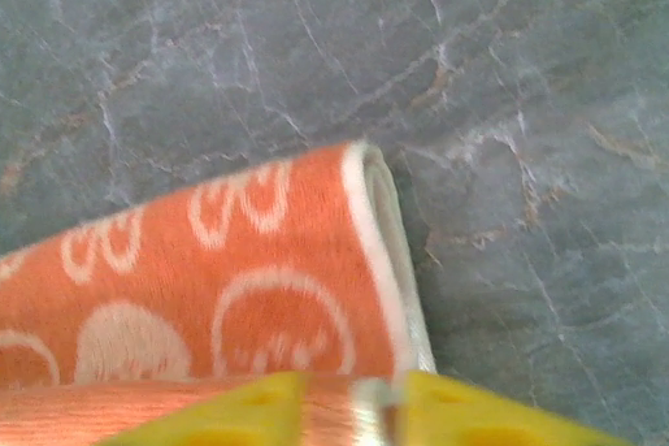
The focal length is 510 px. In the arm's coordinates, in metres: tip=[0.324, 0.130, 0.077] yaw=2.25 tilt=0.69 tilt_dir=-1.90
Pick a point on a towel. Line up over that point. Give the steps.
Towel: pixel (270, 267)
Going straight down, the gripper lands at: (355, 394)
Offset right in the picture: about -0.039 m
Offset up in the picture: about 0.024 m
Picture right, in the arm's axes = (cos(yaw), sin(yaw)) = (cos(2.25), sin(2.25)) = (-0.628, 0.778)
Picture up, in the arm's axes = (-sin(yaw), cos(yaw)) = (-0.778, -0.628)
Move = offset right * picture right + offset up * picture up = -0.039 * (-0.628, 0.778) + 0.024 * (-0.778, -0.628) = (0.006, -0.045) m
Target = tip + move = (0.324, 0.130) + (0.006, -0.045) = (0.330, 0.085) m
Distance to move = sqrt(0.006^2 + (-0.045)^2) = 0.045 m
Already lined up (within 0.02 m)? 0.045 >= 0.02, so no
